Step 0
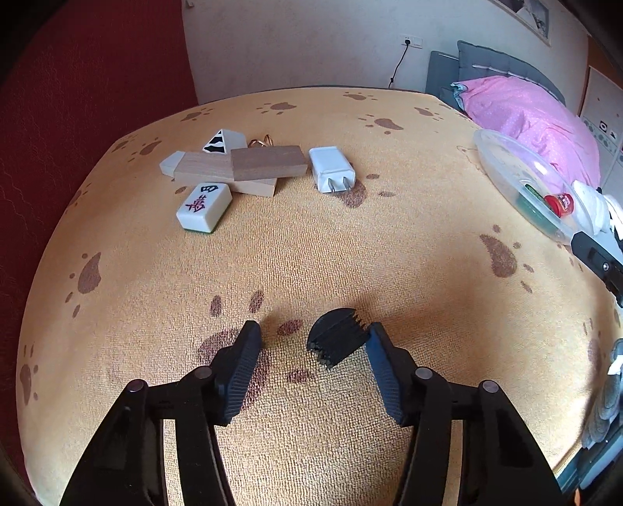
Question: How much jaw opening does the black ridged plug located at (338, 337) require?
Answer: 2.7 cm.

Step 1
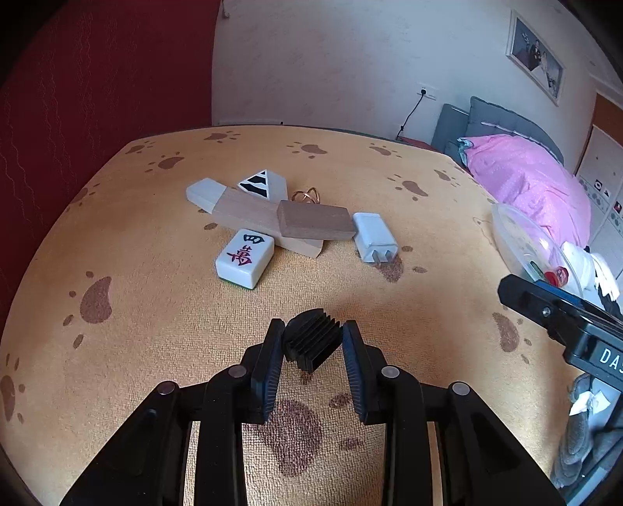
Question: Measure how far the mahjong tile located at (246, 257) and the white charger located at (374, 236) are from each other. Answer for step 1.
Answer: 10.1 cm.

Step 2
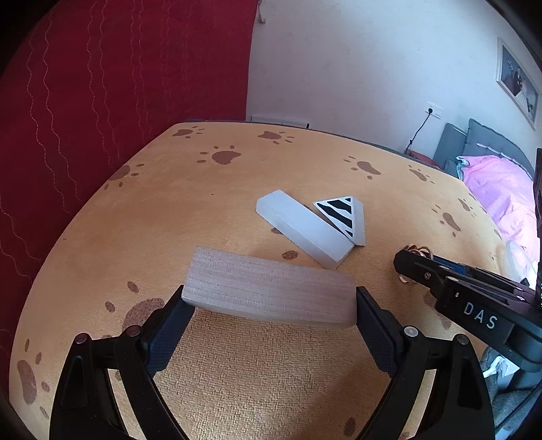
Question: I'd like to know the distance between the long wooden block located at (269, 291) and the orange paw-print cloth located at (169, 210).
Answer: 14.3 cm.

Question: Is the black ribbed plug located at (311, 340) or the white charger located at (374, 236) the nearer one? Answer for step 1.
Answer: The black ribbed plug.

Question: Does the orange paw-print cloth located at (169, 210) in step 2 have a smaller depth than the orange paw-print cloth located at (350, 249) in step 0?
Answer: No.

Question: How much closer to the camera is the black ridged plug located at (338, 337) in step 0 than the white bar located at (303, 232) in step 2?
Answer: 5.6 cm.

